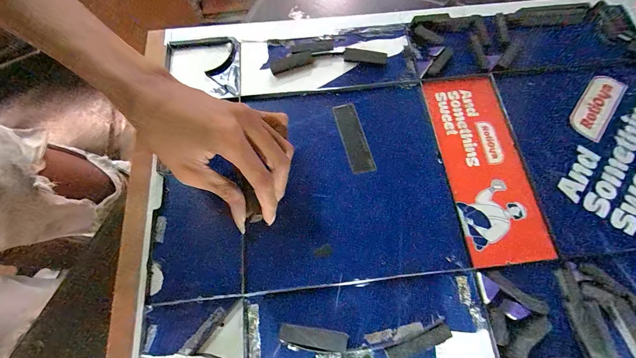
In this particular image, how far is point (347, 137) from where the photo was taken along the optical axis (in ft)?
0.986

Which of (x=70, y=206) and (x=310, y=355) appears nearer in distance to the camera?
(x=310, y=355)

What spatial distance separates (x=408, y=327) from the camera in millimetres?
233

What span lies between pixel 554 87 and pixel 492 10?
4.62 inches

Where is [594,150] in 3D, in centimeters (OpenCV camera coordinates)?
(27.8, -2.9, 28.8)

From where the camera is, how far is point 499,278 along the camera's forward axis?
23.9cm

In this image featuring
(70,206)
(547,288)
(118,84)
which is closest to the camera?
(118,84)

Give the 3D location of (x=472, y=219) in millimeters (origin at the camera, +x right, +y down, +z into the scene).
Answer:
(143, 37, 264)

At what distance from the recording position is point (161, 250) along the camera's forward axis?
25.6 centimetres

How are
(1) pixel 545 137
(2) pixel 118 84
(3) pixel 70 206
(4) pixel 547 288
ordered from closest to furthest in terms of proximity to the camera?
(2) pixel 118 84 < (4) pixel 547 288 < (1) pixel 545 137 < (3) pixel 70 206

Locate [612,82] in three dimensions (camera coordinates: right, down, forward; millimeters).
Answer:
(322, -106, 313)

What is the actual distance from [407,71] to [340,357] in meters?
0.290

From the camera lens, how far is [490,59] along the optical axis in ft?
1.039

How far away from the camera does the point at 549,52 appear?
1.055 ft

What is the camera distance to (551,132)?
296mm

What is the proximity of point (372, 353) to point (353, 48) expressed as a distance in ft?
1.007

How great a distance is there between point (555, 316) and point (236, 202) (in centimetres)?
27.5

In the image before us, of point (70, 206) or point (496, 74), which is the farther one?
point (70, 206)

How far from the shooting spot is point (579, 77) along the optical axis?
317 mm

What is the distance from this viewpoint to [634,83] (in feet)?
1.035

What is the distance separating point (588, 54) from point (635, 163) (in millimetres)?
131

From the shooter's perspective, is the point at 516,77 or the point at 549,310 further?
the point at 516,77

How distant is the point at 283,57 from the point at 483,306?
0.316m
